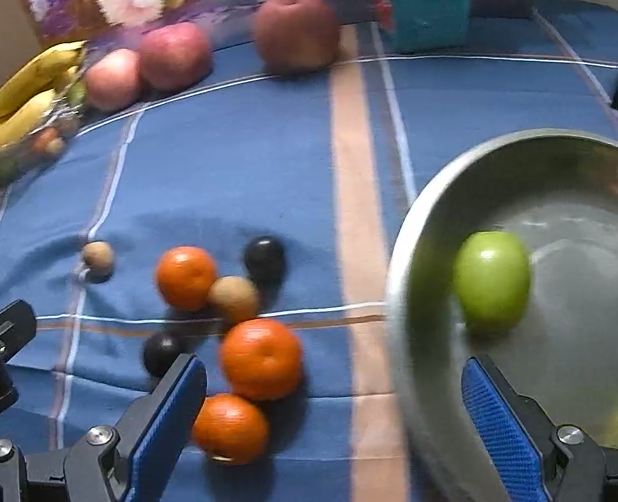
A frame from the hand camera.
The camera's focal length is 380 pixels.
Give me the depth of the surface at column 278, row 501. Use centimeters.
15.3 cm
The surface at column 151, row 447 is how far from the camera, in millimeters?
72 mm
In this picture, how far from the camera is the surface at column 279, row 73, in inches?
12.1 in
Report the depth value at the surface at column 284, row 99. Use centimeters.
28.8 cm
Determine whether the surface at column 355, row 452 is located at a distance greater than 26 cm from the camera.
No
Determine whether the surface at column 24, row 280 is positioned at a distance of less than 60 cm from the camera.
Yes
